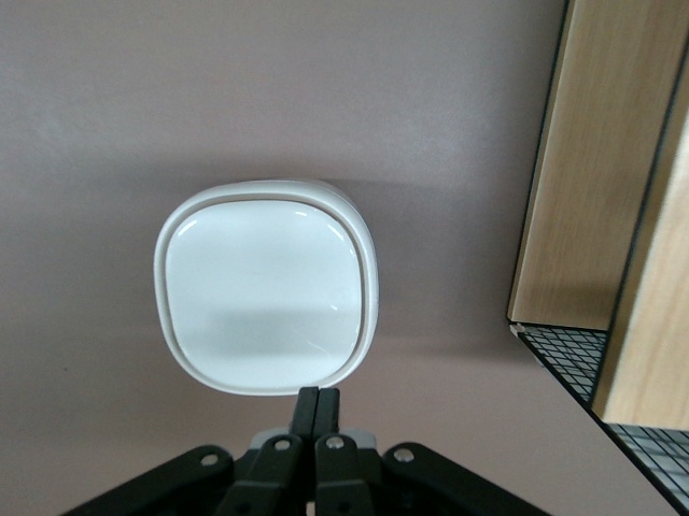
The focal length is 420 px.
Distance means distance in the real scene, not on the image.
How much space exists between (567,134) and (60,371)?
1.687 ft

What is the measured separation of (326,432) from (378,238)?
264 mm

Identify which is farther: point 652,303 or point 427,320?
point 427,320

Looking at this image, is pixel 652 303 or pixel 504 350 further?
pixel 504 350

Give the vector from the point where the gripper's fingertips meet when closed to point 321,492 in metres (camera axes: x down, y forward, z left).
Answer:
(-0.007, -0.073, -0.004)

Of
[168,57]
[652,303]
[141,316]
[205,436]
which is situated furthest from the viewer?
[205,436]

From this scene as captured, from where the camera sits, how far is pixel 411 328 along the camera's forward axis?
392 millimetres

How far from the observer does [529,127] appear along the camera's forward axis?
0.346 m

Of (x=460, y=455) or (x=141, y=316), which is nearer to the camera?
(x=141, y=316)

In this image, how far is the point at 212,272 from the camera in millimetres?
239

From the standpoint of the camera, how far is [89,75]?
343 mm

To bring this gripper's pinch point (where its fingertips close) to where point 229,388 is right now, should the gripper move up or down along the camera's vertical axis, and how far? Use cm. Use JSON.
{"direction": "down", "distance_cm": 2.7}

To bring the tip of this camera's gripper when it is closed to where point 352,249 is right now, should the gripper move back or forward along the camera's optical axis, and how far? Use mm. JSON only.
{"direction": "forward", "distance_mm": 83}

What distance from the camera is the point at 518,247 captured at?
37.2 centimetres

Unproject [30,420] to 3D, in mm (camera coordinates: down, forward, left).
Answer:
(167, 422, 327)

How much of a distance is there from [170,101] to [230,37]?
0.073 m

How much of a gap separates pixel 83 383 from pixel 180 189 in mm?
225

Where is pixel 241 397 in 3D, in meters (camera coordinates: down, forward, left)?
(0.138, 0.412, 0.107)

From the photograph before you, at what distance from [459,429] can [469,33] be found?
1.195 ft

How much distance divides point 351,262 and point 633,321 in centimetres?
15.3

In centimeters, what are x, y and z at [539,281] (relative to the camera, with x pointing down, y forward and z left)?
(1.9, 36.1, -16.6)

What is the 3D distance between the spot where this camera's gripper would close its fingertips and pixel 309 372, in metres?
0.101

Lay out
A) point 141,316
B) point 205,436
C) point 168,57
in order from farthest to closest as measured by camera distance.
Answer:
point 205,436, point 141,316, point 168,57

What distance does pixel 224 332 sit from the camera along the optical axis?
0.814 ft

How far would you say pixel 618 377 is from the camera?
22.3 cm

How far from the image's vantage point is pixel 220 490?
9.3 centimetres

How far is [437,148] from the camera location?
13.88 inches
